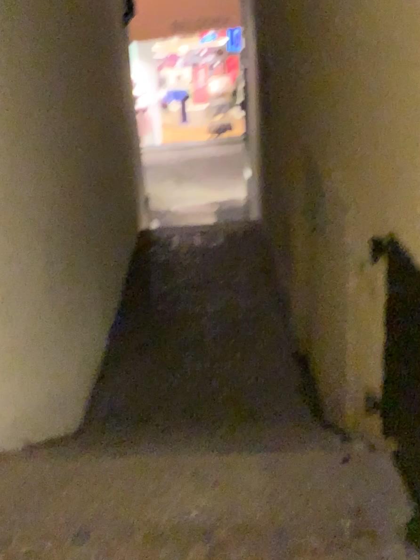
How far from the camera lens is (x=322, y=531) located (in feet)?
6.47

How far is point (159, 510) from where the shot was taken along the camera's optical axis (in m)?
2.07

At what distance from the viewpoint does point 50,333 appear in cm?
351

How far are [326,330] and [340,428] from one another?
1.99 ft

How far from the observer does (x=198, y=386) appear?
14.5 feet

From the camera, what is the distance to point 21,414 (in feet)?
9.89

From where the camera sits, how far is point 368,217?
2.57 metres

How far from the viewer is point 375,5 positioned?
2.21 m

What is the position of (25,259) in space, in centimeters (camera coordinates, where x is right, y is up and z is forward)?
(-78, 9, 318)

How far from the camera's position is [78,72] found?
4.78m

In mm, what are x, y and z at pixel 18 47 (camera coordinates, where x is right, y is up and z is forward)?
(-830, 1006, 3258)

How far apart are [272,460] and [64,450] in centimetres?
82

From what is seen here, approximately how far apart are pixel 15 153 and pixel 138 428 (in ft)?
4.40

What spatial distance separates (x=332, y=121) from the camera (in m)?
3.13

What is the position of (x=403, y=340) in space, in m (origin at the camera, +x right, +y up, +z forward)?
(0.56, -0.18, 2.19)
